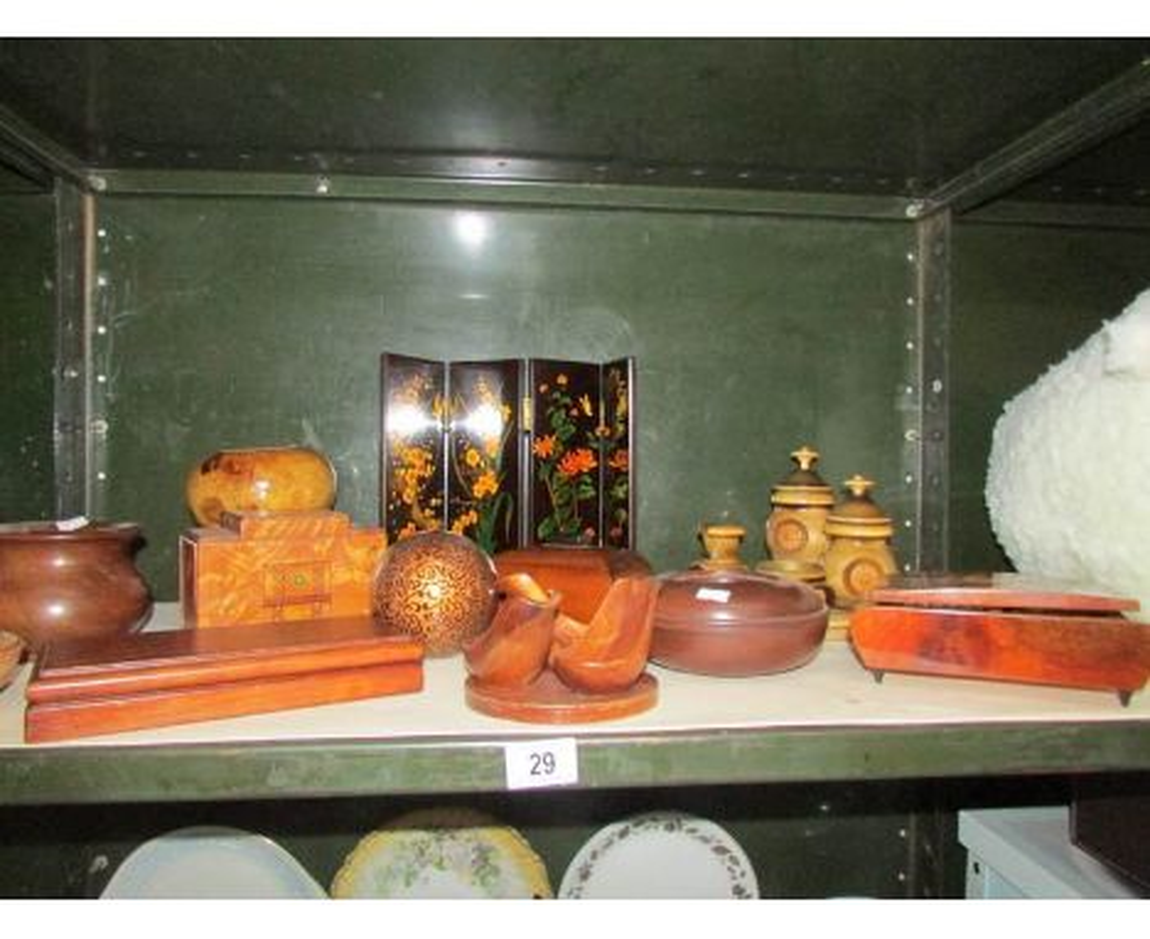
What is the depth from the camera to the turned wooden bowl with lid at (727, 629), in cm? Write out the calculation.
Opposite edges: (654, 618), (826, 633)
Real size parallel to the image plane: about 14.6 cm
Size in the image = sqrt((826 - 654)^2 + (633 - 618)^2) = 173 px
Focal length: about 790 px
Distance = focal length * real size / size in the image = 790 * 14.6 / 173 = 66.7 cm
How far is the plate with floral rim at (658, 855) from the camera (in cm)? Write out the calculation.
Opposite edges: (558, 886), (759, 884)
Real size parallel to the image plane: about 25.5 cm
Size in the image = sqrt((759 - 558)^2 + (886 - 884)^2) = 201 px
Distance = focal length * real size / size in the image = 790 * 25.5 / 201 = 100.2 cm
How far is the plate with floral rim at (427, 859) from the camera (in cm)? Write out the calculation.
Opposite edges: (332, 880), (551, 882)
Real size parallel to the image plane: about 27.0 cm
Size in the image = sqrt((551 - 332)^2 + (882 - 880)^2) = 219 px
Distance = focal length * real size / size in the image = 790 * 27.0 / 219 = 97.4 cm
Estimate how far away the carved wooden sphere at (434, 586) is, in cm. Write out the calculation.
Opposite edges: (434, 530), (434, 657)
Real size parallel to the image plane: about 11.3 cm
Size in the image = 657 - 530 = 127 px
Distance = focal length * real size / size in the image = 790 * 11.3 / 127 = 70.3 cm
